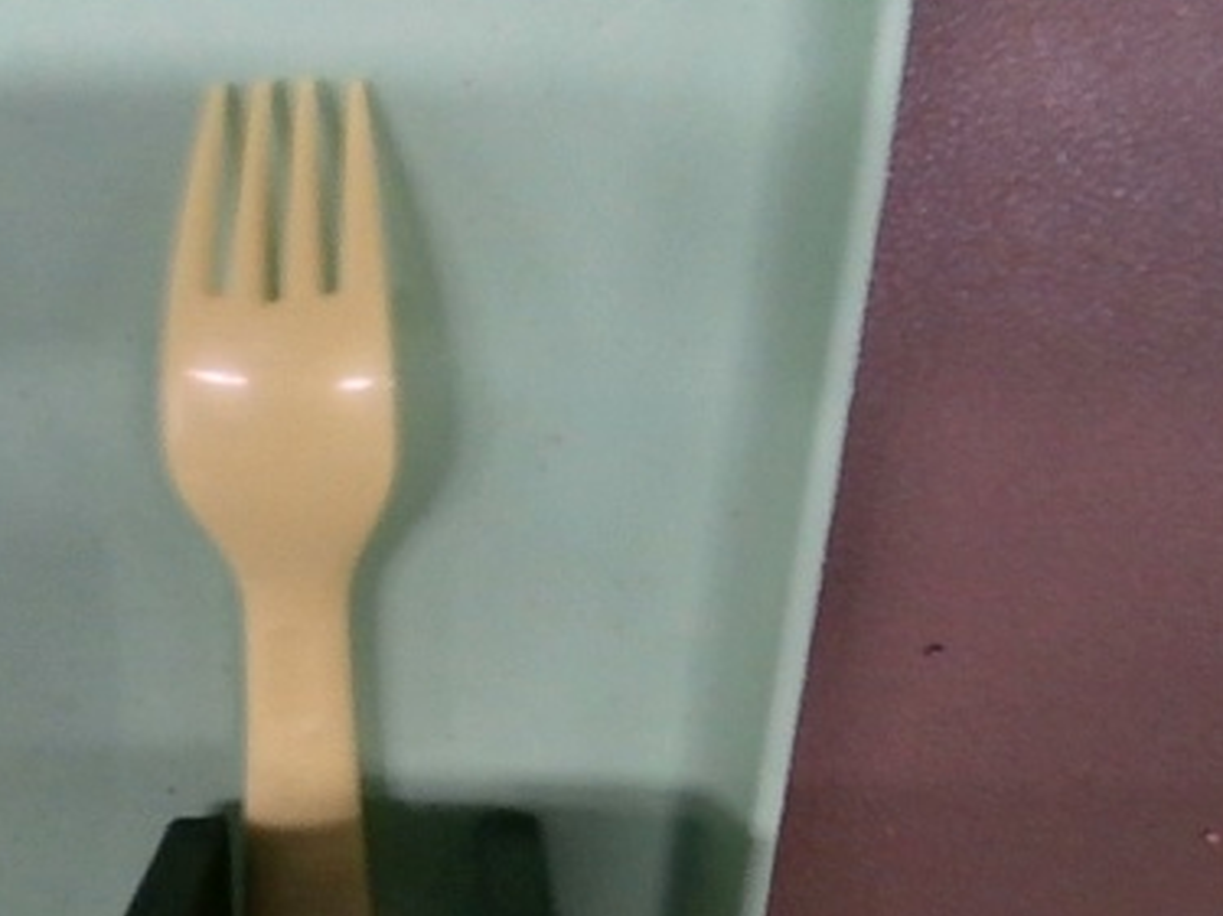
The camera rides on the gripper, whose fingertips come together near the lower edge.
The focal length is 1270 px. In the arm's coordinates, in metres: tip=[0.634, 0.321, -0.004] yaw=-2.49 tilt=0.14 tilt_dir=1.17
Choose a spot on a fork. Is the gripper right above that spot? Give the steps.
Fork: pixel (285, 386)
Where the gripper would land: (355, 884)
Offset right in the picture: about -0.002 m
Offset up in the picture: about 0.068 m
Picture right, in the arm's axes = (cos(yaw), sin(yaw)) = (cos(-2.49), sin(-2.49)) = (-0.795, -0.606)
Picture up, in the arm's axes = (-sin(yaw), cos(yaw)) = (0.606, -0.795)
Move = offset right * picture right + offset up * picture up = -0.002 * (-0.795, -0.606) + 0.068 * (0.606, -0.795) = (0.043, -0.053) m
Target = tip + move = (0.634, 0.321) + (0.043, -0.053) = (0.677, 0.268) m
Length of the move = sqrt(0.043^2 + (-0.053)^2) = 0.068 m
Lined up (within 0.02 m)? 0.068 >= 0.02, so no
